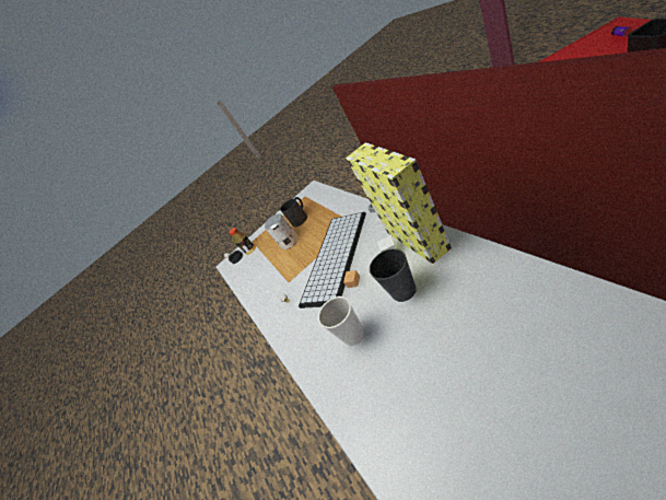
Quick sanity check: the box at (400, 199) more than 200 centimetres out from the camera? No.
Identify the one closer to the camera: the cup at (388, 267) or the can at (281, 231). The cup.
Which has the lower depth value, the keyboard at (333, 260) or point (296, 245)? The keyboard at (333, 260).
